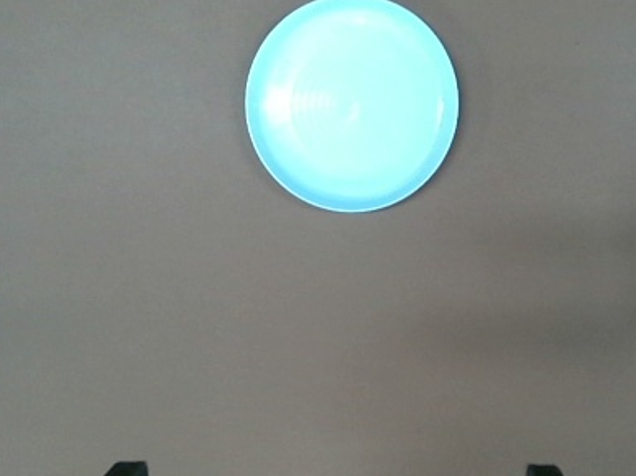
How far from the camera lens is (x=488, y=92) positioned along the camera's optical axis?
56.1 cm

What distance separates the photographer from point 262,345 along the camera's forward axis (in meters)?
0.614

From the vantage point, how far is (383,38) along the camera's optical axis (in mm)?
559

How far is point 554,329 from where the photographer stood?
58.1 cm

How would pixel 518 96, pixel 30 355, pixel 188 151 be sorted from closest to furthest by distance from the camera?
pixel 518 96
pixel 188 151
pixel 30 355

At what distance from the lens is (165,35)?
1.927ft

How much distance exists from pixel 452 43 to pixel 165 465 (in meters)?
0.490

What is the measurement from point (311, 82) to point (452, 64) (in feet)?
0.414

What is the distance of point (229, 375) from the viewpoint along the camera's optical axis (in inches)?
24.50

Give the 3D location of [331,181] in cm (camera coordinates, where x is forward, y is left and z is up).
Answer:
(58.2, -1.3, 5.1)

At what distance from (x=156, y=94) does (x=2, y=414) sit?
13.92 inches

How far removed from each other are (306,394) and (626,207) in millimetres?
348

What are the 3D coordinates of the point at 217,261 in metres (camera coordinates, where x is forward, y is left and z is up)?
(0.609, 0.093, -0.023)

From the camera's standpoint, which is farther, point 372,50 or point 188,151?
point 188,151

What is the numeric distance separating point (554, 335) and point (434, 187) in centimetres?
18.1

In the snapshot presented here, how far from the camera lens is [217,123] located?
592mm

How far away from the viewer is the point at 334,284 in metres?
0.599

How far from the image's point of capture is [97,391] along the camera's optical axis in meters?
0.640

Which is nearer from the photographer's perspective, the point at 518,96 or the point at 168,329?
the point at 518,96

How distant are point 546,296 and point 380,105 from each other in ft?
0.765

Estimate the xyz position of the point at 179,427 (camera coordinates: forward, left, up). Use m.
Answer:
(0.635, 0.135, -0.187)

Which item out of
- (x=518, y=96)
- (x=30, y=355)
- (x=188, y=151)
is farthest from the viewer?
(x=30, y=355)

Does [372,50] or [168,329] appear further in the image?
[168,329]
